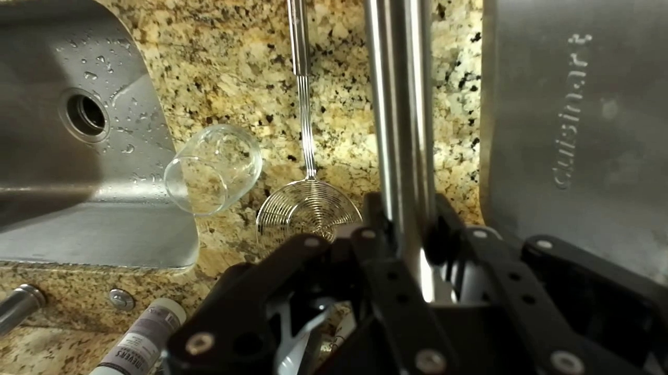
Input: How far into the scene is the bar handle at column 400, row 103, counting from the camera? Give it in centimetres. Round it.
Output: 13 cm.
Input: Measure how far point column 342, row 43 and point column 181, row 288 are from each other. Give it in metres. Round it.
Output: 0.45 m.
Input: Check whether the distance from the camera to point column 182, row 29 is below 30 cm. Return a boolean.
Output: False
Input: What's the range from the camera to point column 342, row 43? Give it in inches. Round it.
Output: 16 in.
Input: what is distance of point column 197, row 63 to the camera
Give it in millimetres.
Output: 436 mm.
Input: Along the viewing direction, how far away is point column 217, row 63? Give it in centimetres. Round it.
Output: 43 cm.
